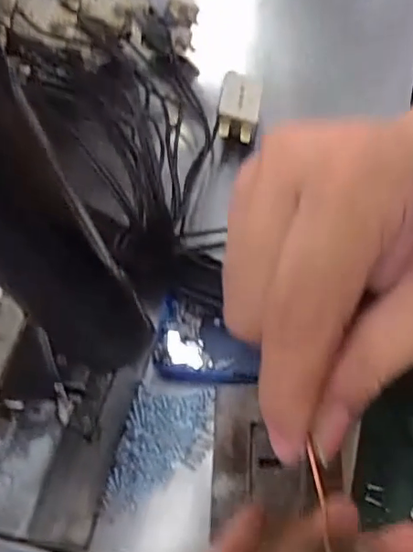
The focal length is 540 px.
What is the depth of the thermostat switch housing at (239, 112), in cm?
36.6
